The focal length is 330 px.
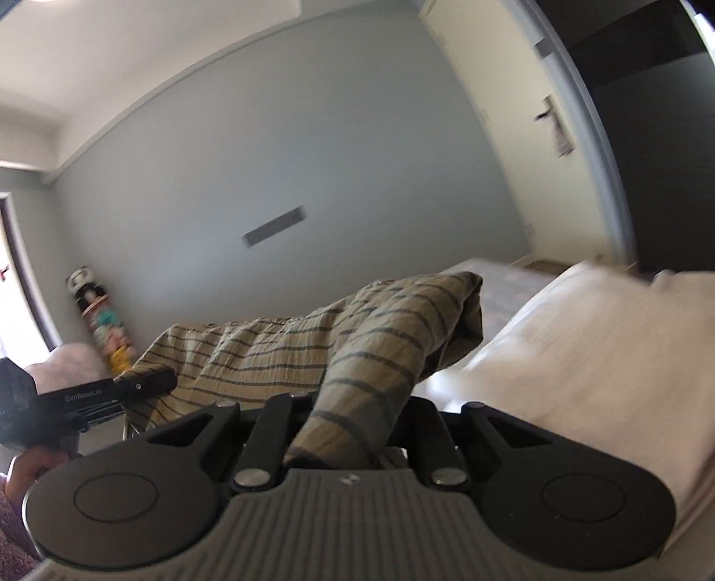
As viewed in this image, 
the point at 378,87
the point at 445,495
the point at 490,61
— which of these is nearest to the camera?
the point at 445,495

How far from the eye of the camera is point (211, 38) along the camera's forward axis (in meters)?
1.76

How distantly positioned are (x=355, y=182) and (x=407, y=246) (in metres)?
0.56

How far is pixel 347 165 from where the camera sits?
2.14 metres

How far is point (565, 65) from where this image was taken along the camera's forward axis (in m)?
1.14

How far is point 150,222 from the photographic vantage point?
2049 mm

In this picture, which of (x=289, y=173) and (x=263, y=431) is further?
(x=289, y=173)

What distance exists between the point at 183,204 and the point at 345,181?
1.13m

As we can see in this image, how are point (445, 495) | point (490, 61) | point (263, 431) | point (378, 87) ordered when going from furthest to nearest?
point (378, 87), point (490, 61), point (263, 431), point (445, 495)

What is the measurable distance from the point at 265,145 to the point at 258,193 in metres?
0.34

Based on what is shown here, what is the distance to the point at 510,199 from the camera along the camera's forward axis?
2.27 m

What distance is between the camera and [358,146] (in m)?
2.12

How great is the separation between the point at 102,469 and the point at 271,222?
2235 mm

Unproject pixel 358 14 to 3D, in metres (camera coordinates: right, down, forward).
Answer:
(0.062, -2.208, 1.889)

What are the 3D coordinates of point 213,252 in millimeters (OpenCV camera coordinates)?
(-936, -329, 2147)

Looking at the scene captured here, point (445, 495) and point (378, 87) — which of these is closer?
point (445, 495)

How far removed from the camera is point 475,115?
6.977 feet

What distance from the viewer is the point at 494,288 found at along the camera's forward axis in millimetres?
1060

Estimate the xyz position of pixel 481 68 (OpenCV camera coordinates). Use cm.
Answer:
(90.2, -159.8, 176.6)

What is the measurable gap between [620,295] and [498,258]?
7.474ft

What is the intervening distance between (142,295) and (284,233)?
116.8cm

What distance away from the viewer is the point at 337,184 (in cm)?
215.5

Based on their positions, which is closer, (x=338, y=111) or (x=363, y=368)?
(x=363, y=368)
